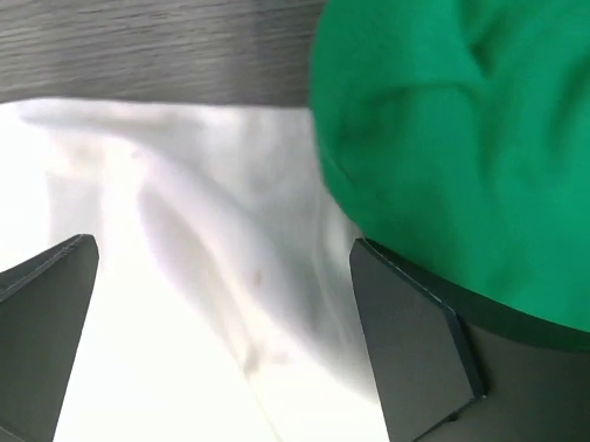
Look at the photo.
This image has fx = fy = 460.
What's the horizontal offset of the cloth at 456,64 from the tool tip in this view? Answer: Close to 6.3cm to the right.
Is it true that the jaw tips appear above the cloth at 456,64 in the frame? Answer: No.
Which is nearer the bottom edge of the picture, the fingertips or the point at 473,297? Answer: The point at 473,297 is nearer the bottom of the picture than the fingertips.
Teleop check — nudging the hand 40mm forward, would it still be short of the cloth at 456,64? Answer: No.
